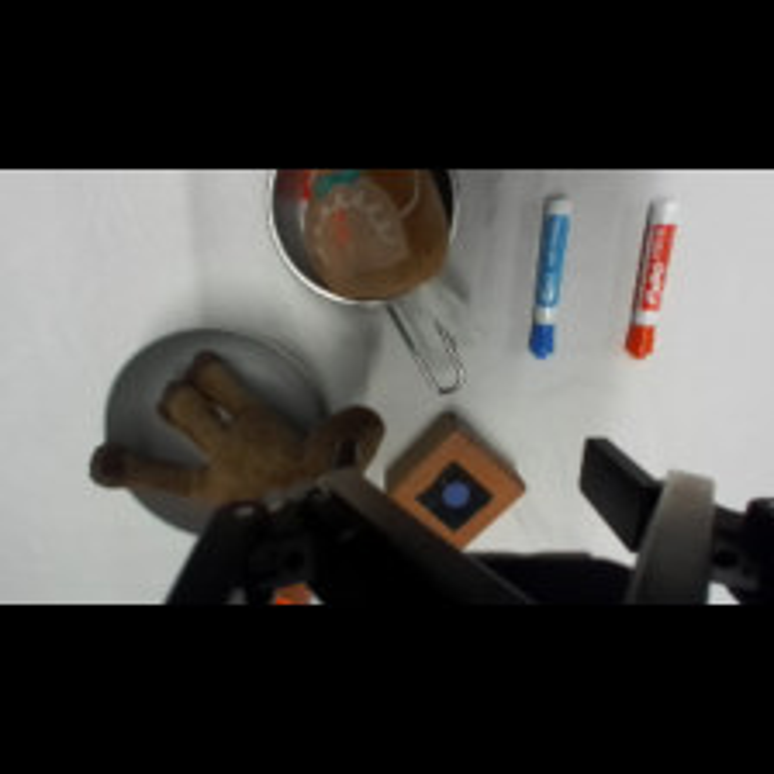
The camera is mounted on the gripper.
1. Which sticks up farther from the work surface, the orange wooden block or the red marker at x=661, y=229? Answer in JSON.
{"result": "orange wooden block"}
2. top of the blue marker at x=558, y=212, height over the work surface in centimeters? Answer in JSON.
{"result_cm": 1.5}
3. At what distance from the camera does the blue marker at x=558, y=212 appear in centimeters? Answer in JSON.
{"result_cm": 32.3}
